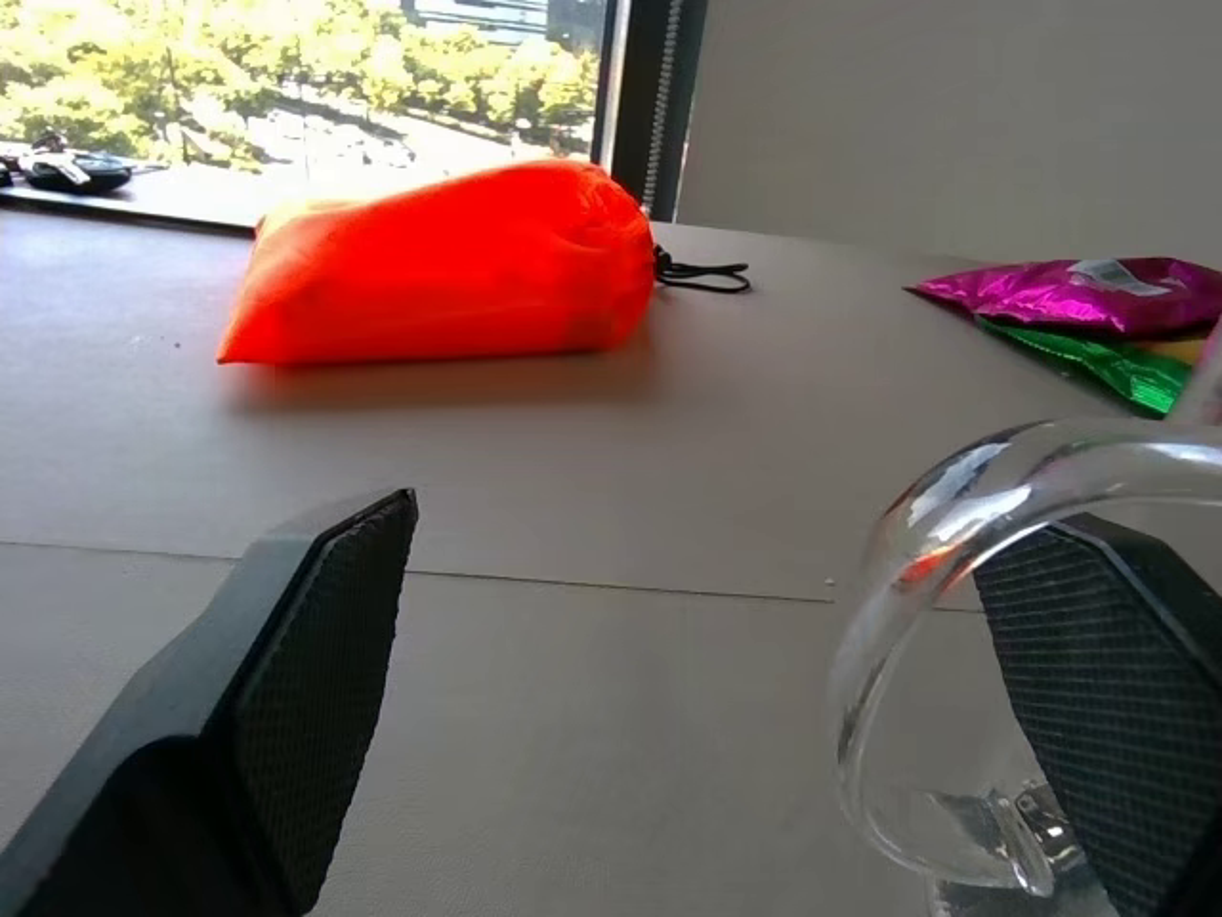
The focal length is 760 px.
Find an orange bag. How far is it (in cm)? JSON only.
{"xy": [520, 258], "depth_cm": 29.0}
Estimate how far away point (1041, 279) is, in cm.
40.9
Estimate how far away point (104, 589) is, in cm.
16.8
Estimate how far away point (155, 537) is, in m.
0.186
